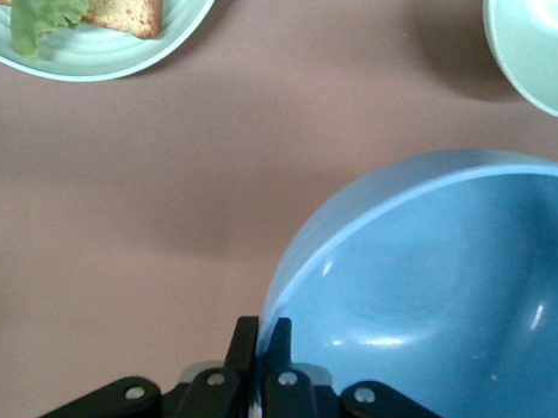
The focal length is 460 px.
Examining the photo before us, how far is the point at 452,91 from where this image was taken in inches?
11.44

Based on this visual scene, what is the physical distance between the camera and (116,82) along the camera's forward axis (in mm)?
302

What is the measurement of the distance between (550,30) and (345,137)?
0.449 feet

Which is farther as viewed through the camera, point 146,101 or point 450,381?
point 146,101

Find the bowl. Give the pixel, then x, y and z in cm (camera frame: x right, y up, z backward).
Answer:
(479, 301), at (8.5, -3.9, -19.4)

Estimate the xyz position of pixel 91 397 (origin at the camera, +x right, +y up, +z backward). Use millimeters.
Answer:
(-45, -45, -113)

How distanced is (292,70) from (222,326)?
0.213m

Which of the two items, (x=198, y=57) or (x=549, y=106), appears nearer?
(x=549, y=106)

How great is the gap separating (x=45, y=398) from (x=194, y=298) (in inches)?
7.34

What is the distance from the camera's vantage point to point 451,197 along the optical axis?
17.2 cm

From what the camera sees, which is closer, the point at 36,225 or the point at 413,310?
the point at 413,310

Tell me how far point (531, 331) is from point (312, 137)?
17.8cm

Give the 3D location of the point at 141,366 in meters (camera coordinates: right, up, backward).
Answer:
(-0.118, -0.135, -0.407)

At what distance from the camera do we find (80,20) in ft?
0.866

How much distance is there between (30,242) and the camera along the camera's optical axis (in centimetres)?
36.0

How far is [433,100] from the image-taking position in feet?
0.965

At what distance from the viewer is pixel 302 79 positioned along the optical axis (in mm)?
293

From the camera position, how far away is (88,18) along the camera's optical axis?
26.2 cm
